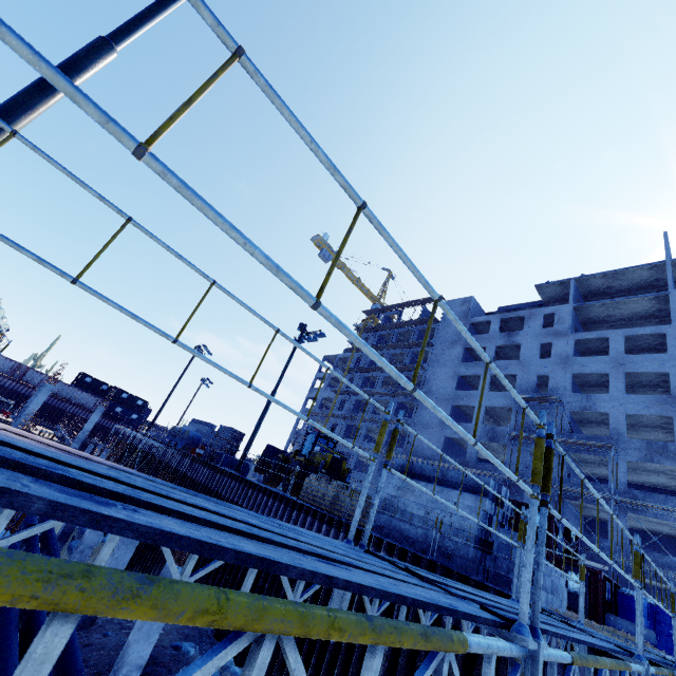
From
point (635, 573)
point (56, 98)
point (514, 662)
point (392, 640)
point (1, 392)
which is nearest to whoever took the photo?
point (392, 640)

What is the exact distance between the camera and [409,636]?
49.6 inches

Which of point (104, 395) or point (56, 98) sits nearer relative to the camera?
point (56, 98)

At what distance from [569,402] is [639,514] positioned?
32.7ft

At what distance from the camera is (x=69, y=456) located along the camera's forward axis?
129cm

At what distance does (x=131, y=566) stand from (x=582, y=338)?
138 ft

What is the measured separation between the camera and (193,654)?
11930 millimetres

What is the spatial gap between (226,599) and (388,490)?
13.7 meters

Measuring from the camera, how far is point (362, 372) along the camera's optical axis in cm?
5419

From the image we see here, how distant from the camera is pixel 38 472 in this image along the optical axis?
96cm

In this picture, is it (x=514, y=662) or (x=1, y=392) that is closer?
(x=514, y=662)

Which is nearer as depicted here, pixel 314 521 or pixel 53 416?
pixel 314 521

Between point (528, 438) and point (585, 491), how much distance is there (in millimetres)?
6204

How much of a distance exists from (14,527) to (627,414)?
127ft

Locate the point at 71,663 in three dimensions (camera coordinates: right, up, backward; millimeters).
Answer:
(-7681, -9385, -9734)

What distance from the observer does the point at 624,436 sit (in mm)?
27953

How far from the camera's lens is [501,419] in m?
40.4

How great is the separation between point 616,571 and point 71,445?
47.0 metres

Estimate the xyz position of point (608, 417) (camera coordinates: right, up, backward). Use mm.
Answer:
(25074, -7380, -31281)

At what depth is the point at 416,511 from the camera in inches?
472

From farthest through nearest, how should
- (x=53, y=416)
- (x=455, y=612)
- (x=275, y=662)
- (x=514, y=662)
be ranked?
(x=53, y=416) > (x=275, y=662) > (x=514, y=662) > (x=455, y=612)

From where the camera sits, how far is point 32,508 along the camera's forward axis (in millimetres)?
684

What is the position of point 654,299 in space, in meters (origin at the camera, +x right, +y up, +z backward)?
(30.83, 3.76, -32.94)
